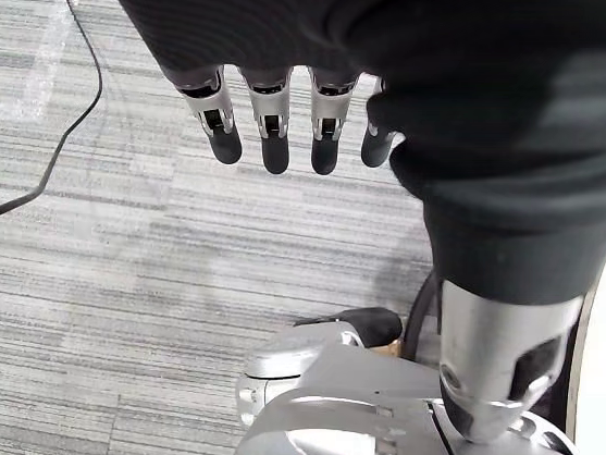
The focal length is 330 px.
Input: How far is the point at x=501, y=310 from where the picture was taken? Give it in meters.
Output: About 0.065 metres from the camera.
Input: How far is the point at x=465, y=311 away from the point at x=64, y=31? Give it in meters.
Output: I get 0.949 metres.
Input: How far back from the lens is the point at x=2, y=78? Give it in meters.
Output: That's 0.707 metres.
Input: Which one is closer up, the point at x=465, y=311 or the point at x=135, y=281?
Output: The point at x=465, y=311 is nearer.
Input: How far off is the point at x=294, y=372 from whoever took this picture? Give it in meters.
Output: About 0.289 metres from the camera.
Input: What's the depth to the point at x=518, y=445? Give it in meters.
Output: Depth: 0.118 metres.
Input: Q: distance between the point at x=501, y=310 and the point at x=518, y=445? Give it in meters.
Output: Straight line: 0.095 metres.
